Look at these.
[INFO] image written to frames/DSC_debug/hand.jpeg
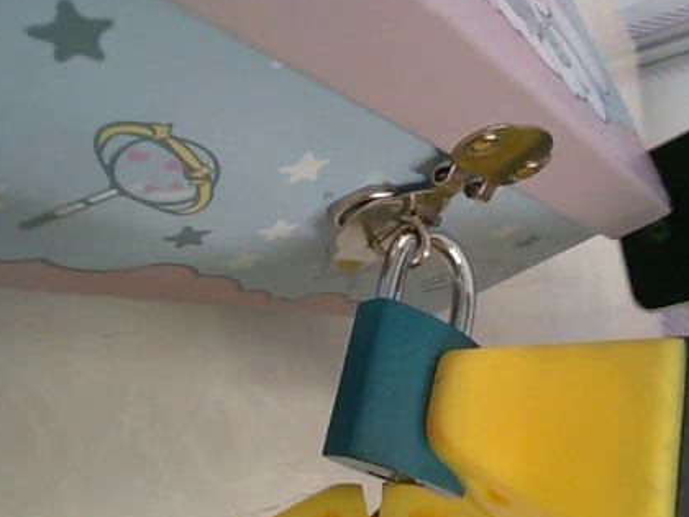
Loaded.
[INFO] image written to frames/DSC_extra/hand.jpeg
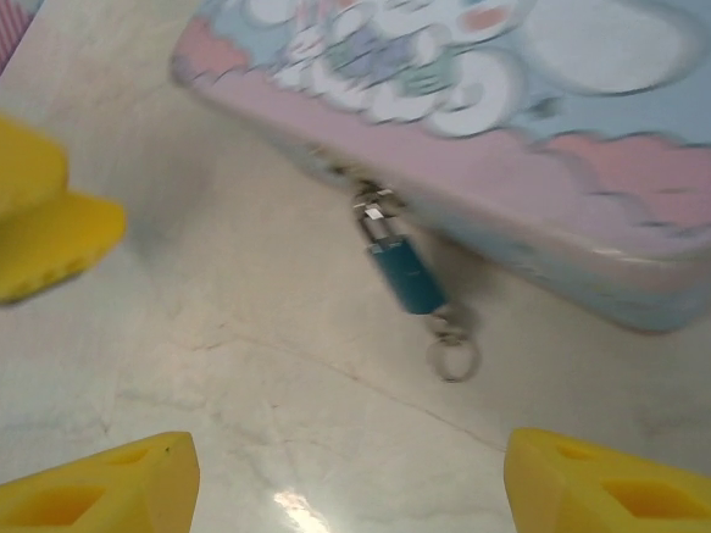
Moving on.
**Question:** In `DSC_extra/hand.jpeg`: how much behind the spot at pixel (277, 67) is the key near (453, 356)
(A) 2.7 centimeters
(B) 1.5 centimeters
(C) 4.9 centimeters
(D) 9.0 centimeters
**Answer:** (A) 2.7 centimeters

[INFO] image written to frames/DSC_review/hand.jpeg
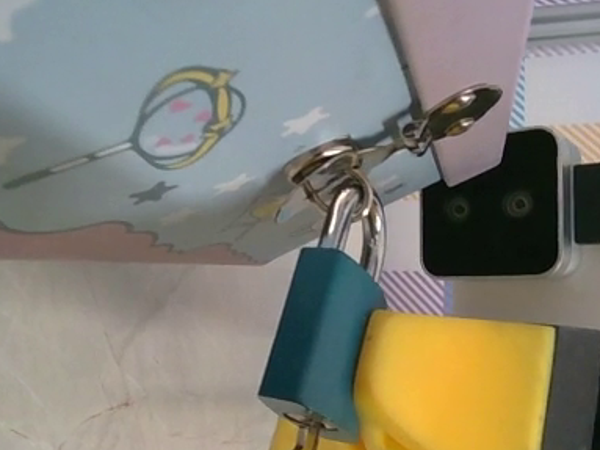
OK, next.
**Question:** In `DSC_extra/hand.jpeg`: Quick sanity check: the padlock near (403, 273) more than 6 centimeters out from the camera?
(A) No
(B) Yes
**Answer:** (B) Yes

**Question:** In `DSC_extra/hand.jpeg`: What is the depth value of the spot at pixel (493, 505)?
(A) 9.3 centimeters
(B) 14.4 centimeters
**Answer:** (B) 14.4 centimeters

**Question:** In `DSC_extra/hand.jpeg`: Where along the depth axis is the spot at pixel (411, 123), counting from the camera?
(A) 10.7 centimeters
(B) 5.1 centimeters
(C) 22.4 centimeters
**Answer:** (A) 10.7 centimeters

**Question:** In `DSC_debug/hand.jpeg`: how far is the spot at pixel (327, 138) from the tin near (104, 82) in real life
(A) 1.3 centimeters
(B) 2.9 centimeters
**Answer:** (B) 2.9 centimeters

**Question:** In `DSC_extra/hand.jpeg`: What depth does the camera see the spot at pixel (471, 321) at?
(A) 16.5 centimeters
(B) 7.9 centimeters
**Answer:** (A) 16.5 centimeters

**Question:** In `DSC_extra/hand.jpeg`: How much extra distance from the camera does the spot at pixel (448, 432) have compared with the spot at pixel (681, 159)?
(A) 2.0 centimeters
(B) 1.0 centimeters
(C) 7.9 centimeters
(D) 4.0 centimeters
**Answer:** (C) 7.9 centimeters

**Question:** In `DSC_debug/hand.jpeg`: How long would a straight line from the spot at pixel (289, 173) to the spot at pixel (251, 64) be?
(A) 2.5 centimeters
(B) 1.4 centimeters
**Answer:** (A) 2.5 centimeters

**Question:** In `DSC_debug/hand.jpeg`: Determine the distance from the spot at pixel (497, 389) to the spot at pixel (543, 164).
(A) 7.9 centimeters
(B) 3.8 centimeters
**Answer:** (B) 3.8 centimeters

